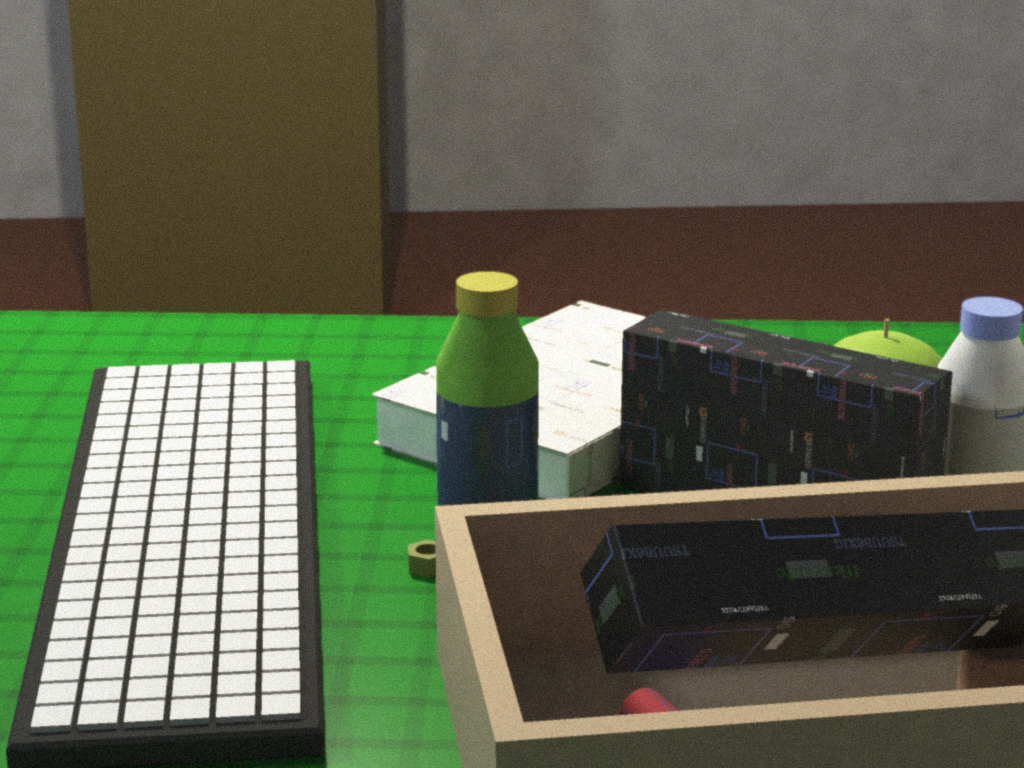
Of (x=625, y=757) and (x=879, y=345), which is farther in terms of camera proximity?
(x=879, y=345)

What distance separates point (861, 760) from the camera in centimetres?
75.9

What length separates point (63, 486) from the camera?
1.119 metres

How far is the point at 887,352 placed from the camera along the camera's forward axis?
3.626 feet

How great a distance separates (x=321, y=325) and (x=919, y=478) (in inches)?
20.54

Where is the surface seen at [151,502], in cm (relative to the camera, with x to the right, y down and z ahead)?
(-18.6, 6.1, 106.6)

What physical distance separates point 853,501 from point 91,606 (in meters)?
0.353

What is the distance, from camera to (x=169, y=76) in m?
3.021

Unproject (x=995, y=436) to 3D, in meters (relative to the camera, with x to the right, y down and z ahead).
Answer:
(0.245, 0.027, 1.047)

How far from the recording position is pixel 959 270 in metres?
3.436

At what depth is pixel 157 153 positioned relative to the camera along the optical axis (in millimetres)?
3065

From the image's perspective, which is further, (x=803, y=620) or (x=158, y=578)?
(x=158, y=578)

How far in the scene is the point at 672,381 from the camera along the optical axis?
1.079 m

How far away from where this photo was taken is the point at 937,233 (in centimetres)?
362.7

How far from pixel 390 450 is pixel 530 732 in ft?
1.443

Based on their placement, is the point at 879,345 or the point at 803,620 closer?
the point at 803,620

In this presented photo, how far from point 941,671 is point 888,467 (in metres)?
0.131
